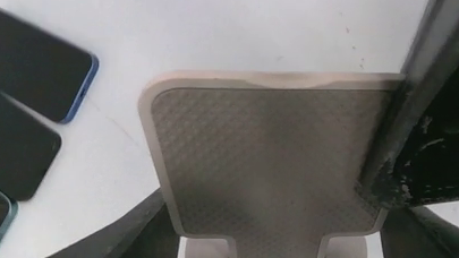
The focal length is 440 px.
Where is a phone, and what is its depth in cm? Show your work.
Pixel: (31, 65)
Opposite edges: (14, 98), (46, 32)
Size in pixels = √((46 - 14)² + (98 - 32)²) = 73 px
Physical size ≈ 7.1 cm
Depth = focal length × physical size / size in pixels = 440 × 7.1 / 73 = 42.8 cm
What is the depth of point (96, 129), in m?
0.394
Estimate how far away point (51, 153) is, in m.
0.398
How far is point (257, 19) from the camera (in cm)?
36.9
